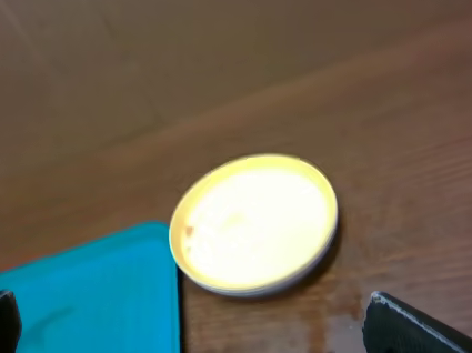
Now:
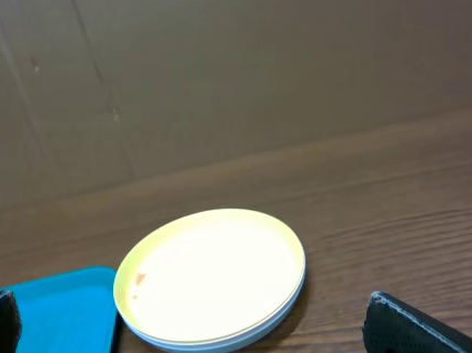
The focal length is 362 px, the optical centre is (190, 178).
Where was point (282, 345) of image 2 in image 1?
[322, 281]
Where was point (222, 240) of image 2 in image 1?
[258, 186]
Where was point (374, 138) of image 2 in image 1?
[401, 52]
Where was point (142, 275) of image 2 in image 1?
[191, 228]
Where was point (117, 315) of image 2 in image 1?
[176, 266]
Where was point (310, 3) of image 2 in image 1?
out of view
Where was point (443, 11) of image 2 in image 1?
out of view
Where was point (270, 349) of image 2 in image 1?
[312, 284]
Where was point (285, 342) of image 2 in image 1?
[325, 277]
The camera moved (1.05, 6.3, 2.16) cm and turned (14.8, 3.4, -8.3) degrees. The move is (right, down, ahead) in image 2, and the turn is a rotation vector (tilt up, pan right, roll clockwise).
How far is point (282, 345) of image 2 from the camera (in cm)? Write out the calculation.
Same point in image 1: (322, 281)
Lens distortion: small
Corrected for the turn = (322, 281) rotated by (-14.8, -3.4, 8.3) degrees = (288, 409)
Shift in y = 409 - 345 = 64 px
Pixels from centre = 409 - 178 = 231 px
Depth = (focal length * move down - pixels from centre * move ahead) / shift = (362 * 6.3 - 231 * 2.16) / 64 = (2280.6 - 498.96) / 64 = 1781.64 / 64 = 27.8 cm
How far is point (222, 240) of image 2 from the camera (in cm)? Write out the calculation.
Same point in image 1: (258, 186)
Lens distortion: small
Corrected for the turn = (258, 186) rotated by (-14.8, -3.4, 8.3) degrees = (230, 290)
Shift in y = 290 - 240 = 50 px
Pixels from centre = 290 - 178 = 112 px
Depth = (focal length * move down - pixels from centre * move ahead) / shift = (362 * 6.3 - 112 * 2.16) / 50 = (2280.6 - 241.92) / 50 = 2038.68 / 50 = 40.8 cm
